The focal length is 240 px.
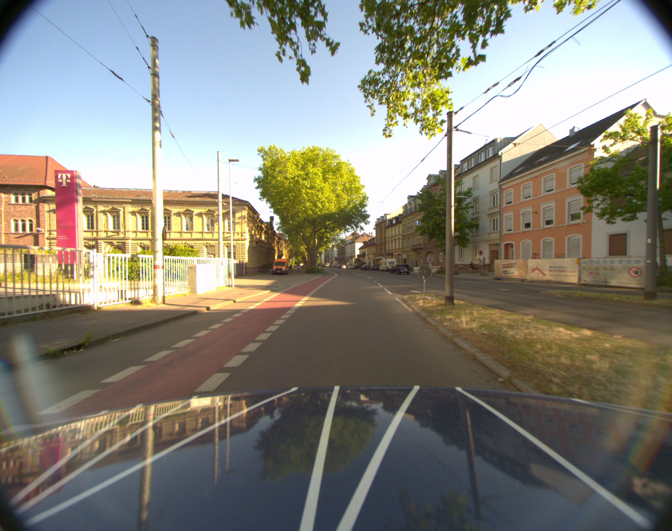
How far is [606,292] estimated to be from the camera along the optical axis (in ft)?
44.5

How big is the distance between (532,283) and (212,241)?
36572mm

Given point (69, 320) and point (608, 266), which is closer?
point (69, 320)

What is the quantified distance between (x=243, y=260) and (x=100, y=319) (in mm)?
25721

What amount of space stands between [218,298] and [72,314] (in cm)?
521

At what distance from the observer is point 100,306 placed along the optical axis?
7973 mm

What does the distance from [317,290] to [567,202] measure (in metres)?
25.3

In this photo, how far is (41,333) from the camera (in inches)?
227

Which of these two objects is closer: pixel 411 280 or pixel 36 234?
pixel 411 280

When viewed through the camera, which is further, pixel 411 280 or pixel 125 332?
pixel 411 280

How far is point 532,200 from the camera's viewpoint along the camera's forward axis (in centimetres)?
2570

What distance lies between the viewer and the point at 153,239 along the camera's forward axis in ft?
104

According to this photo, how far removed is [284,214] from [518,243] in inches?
1281

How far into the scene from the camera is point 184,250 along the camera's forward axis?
69.2ft

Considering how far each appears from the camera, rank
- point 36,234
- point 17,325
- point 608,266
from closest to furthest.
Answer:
point 17,325, point 608,266, point 36,234

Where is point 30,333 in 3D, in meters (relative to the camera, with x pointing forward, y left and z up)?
(5.70, 7.42, -1.58)

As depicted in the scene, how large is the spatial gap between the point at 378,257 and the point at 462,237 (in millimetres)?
41388

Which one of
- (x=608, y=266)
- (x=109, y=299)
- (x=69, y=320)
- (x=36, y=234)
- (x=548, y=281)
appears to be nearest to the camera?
(x=69, y=320)

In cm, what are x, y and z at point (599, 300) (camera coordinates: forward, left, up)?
(993, -1103, -134)

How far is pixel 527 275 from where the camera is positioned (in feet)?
65.3

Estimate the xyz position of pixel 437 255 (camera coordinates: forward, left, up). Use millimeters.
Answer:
(43730, -18524, 2388)

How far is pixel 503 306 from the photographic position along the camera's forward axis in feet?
30.9

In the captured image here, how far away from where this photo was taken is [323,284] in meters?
19.8
